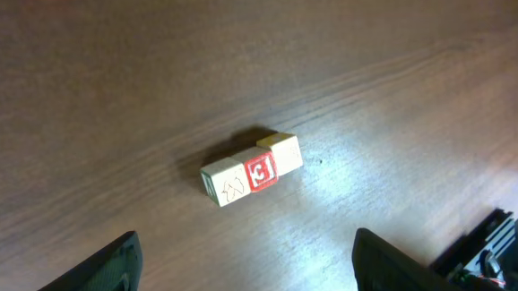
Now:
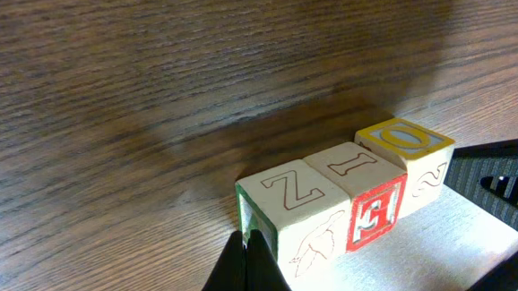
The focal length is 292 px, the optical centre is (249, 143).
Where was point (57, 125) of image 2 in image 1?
[133, 151]
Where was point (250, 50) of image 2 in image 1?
[194, 116]
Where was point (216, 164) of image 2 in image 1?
[191, 162]
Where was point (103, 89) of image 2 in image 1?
[146, 137]
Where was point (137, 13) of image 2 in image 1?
[154, 112]
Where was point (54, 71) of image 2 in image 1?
[131, 133]
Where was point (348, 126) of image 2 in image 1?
[252, 140]
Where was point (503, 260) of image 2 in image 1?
[458, 233]
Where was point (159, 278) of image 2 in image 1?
[175, 218]
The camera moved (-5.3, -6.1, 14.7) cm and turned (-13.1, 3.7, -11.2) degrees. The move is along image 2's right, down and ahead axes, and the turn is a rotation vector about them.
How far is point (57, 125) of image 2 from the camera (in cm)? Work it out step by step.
In image 1: (133, 151)
Lens distortion: small
Without the rotation = (133, 151) rotated by (13.1, -3.7, 11.2) degrees = (114, 57)
Parallax in y = 57 - 125 = -68 px
Pixels from centre = 57 - 143 = -86 px
Depth = (focal length · move down - pixels from centre · move ahead) / parallax = (292 · (-6.1) - (-86) · 14.7) / (-68) = (-1781.2 - (-1264.2)) / (-68) = -517 / (-68) = 7.6 cm
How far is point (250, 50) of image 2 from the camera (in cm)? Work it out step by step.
In image 1: (194, 116)
Lens distortion: small
Without the rotation = (194, 116) rotated by (13.1, -3.7, 11.2) degrees = (184, 32)
Parallax in x = 184 - 250 = -66 px
Pixels from centre = 184 - 249 = -65 px
Depth = (focal length · move right - pixels from centre · move ahead) / parallax = (292 · (-5.3) - (-65) · 14.7) / (-66) = (-1547.6 - (-955.5)) / (-66) = -592.1 / (-66) = 9.0 cm
